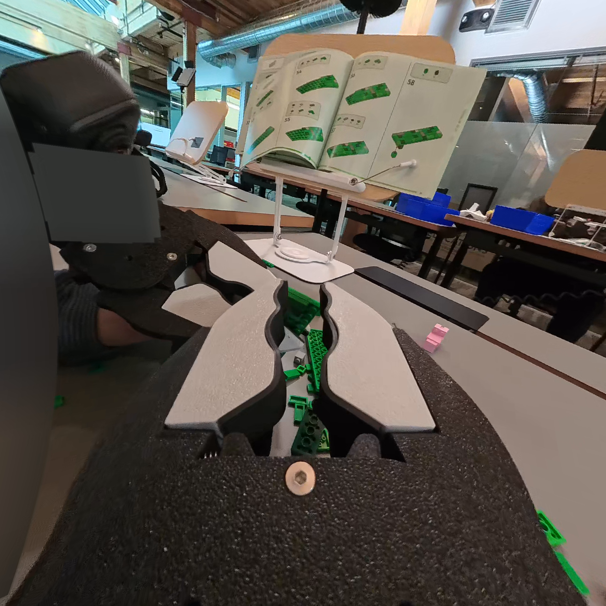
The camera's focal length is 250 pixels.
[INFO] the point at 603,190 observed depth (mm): 1086
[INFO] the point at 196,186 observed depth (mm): 851
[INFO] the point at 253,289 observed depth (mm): 175
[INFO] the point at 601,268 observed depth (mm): 1169
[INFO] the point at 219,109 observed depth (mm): 876
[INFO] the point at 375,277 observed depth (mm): 537
